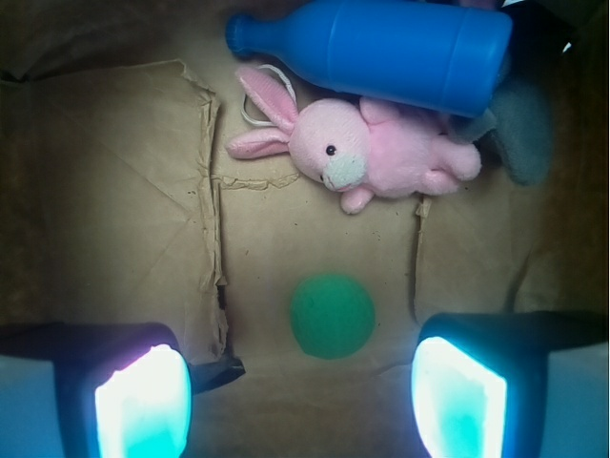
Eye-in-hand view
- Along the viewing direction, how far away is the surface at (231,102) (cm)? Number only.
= 14.6
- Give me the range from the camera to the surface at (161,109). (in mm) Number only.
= 149
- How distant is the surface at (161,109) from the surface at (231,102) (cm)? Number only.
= 3.5
